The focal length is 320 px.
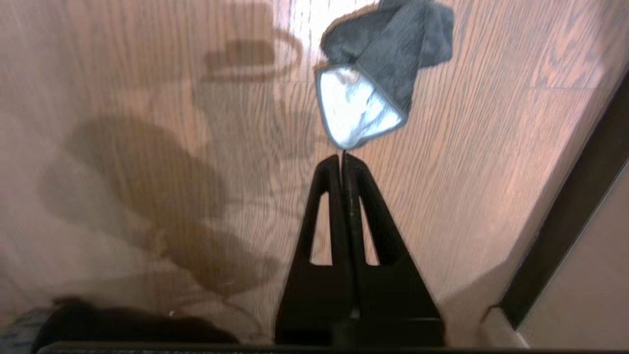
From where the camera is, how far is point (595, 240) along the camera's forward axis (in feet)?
1.342

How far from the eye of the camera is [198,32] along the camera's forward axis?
30.8cm

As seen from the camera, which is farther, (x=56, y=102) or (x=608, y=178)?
(x=608, y=178)

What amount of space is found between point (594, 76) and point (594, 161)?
0.112 m

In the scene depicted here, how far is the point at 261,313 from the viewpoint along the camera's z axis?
0.529 m

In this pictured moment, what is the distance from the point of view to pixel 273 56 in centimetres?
32.7

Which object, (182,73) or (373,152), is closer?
(182,73)

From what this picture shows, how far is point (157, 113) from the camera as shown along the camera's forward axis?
342 millimetres

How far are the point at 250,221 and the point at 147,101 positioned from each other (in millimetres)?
191

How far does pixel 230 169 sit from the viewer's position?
1.267 feet

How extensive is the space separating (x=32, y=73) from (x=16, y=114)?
51mm

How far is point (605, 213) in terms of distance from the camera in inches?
15.68

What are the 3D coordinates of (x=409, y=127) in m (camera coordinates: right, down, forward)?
(0.115, -0.059, 0.388)

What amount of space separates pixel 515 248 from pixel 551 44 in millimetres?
321

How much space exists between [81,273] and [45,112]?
0.238 m

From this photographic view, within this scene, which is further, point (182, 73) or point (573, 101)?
point (573, 101)

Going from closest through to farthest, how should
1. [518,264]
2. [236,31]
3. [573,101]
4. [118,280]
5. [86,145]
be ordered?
[236,31], [86,145], [573,101], [118,280], [518,264]

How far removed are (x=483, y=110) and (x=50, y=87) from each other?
18.83 inches

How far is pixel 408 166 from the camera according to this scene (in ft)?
1.368

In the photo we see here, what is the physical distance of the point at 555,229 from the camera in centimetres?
47.4

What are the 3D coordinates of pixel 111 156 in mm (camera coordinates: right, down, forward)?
(-233, -22, 361)

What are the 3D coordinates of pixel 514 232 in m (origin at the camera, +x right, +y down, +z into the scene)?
(0.318, 0.091, 0.500)

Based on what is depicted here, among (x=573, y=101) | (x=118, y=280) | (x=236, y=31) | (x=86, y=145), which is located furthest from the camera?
(x=118, y=280)
